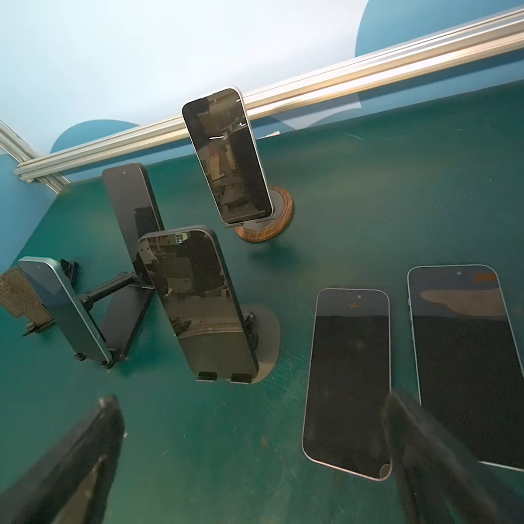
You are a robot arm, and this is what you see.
To drag the flat phone at pixel <348, 381> toward the centre of the photo, which way should it be pulled, right or left?
A) right
B) left
B) left

Looking through the back of a transparency of this image, is the flat phone at pixel <348, 381> on the right or left of the standing phone at pixel <66, 304>?
A) left
B) right
A) left

